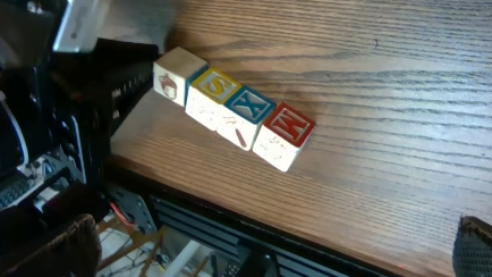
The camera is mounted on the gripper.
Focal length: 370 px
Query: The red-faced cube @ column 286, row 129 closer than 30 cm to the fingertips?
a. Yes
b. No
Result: a.
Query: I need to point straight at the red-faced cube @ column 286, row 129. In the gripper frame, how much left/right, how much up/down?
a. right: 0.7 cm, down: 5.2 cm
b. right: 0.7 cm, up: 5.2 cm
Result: a.
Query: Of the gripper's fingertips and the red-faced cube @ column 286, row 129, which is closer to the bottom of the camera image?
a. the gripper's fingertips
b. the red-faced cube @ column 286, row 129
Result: a.
